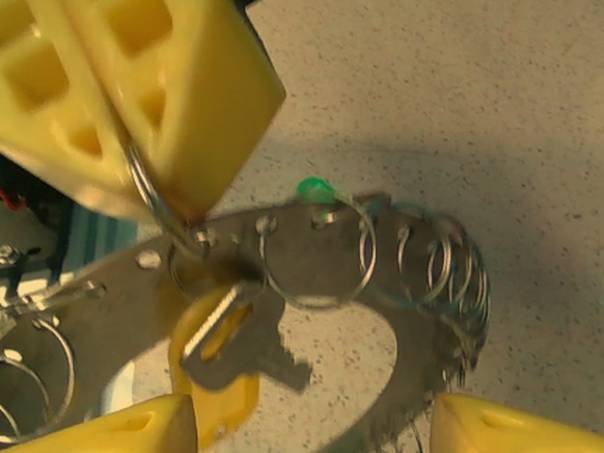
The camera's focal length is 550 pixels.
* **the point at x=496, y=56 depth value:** 47.5 centimeters.
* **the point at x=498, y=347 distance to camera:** 30.8 centimeters.
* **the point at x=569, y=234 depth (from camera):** 34.9 centimeters.
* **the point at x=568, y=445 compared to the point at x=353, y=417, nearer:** The point at x=568, y=445.
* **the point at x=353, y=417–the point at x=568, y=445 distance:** 23.4 centimeters.
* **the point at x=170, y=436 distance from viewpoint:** 7.9 centimeters.
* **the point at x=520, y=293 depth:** 32.7 centimeters.
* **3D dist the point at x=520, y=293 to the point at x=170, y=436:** 29.0 centimeters.
